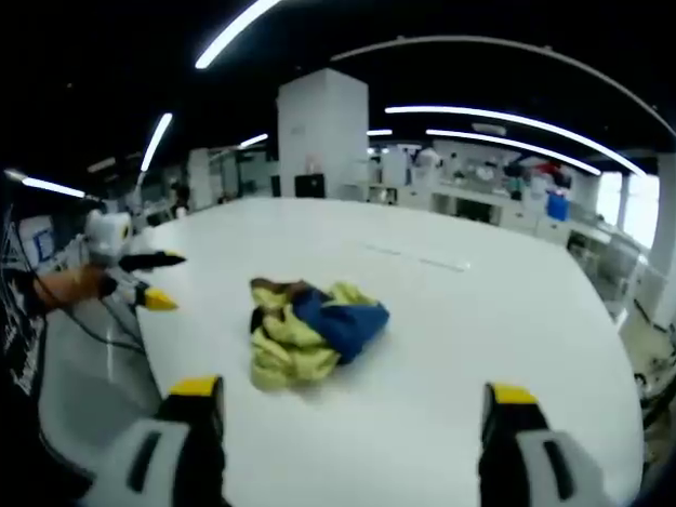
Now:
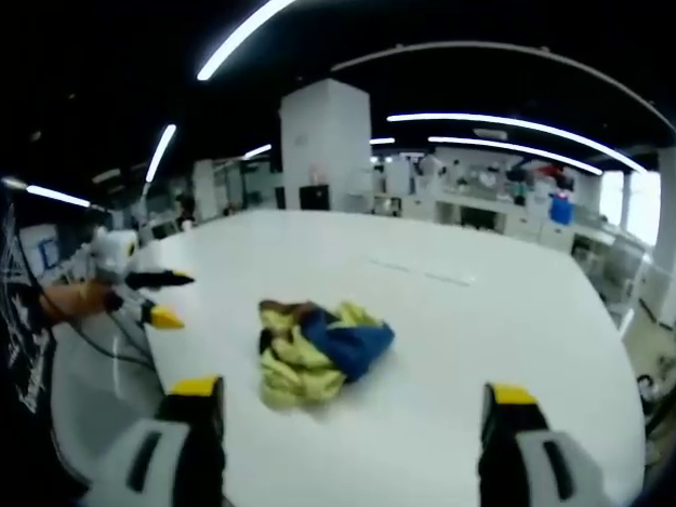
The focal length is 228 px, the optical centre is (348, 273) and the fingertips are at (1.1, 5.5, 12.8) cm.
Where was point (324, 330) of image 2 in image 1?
[317, 308]
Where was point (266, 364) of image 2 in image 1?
[257, 343]
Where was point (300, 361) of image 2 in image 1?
[291, 340]
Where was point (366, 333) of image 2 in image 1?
[359, 312]
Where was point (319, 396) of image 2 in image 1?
[310, 376]
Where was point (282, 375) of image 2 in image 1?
[273, 354]
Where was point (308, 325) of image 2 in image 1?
[301, 304]
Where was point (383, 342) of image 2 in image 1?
[377, 321]
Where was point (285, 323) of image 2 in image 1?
[277, 302]
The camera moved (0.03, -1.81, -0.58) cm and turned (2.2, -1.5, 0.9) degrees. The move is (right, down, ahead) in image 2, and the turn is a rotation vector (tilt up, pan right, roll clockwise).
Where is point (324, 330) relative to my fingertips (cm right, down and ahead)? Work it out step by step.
Match in image 1: (317, 308)
Lens distortion: too large to triangulate
Estimated depth: about 29.1 cm
Right of the camera: about -3.1 cm
Down from the camera: about 7.5 cm
Offset = (right, down, depth) - fingertips = (-3.1, 7.5, 29.1) - (1.1, 5.5, 12.8) = (-4.2, 2.0, 16.3) cm
If I closed now, would that point be between the fingertips? no
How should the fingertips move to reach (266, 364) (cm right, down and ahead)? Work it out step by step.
Match in image 1: (257, 343)
Lens distortion: too large to triangulate
Estimated depth: about 24.7 cm
Right of the camera: about -9.8 cm
Down from the camera: about 11.0 cm
Offset = (right, down, depth) - fingertips = (-9.8, 11.0, 24.7) - (1.1, 5.5, 12.8) = (-10.9, 5.5, 11.9) cm
If I closed now, would that point be between the fingertips? no
